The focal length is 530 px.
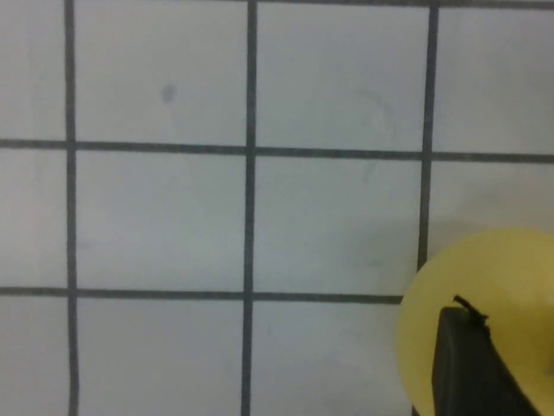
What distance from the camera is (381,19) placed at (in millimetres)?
147

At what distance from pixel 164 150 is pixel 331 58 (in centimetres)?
5.3

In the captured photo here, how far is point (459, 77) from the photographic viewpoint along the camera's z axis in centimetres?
14.6

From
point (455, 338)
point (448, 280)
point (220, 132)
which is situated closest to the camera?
point (455, 338)

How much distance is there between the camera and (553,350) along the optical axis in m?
0.12

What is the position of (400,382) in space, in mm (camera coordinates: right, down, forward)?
(36, 51, 152)

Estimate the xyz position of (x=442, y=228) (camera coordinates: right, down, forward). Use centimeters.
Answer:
(4.7, 0.6, 14.9)

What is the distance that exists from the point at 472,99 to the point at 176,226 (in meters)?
0.09

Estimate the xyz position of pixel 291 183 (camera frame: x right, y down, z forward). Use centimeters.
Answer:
(0.4, -0.7, 15.1)

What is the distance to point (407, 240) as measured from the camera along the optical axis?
0.15 metres

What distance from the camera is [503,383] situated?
8.5 cm

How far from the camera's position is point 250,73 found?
0.493ft

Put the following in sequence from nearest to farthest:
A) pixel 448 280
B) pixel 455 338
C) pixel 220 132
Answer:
pixel 455 338 < pixel 448 280 < pixel 220 132

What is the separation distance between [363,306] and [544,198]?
60mm

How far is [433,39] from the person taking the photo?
5.75 inches

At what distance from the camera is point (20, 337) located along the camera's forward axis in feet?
0.52

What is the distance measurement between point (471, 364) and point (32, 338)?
0.410 ft

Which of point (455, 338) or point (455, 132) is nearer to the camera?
point (455, 338)

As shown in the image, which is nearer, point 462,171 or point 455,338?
point 455,338

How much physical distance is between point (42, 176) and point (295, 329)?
8.4 cm

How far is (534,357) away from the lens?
0.12 m

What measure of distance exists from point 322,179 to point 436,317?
1.93 inches
